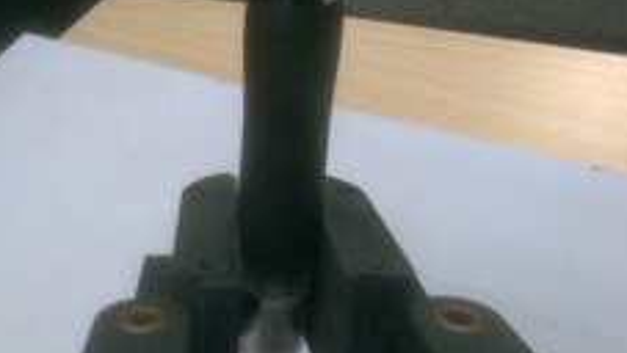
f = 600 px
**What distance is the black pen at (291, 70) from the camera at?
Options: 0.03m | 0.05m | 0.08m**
0.08m

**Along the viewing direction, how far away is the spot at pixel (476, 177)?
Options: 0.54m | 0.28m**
0.28m

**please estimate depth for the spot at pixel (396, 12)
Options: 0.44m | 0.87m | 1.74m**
1.74m

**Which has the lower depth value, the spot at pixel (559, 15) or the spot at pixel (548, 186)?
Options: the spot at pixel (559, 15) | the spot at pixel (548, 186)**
the spot at pixel (548, 186)

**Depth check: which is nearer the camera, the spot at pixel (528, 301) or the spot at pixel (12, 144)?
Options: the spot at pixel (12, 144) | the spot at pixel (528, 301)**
the spot at pixel (528, 301)

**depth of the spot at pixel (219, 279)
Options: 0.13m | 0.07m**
0.07m

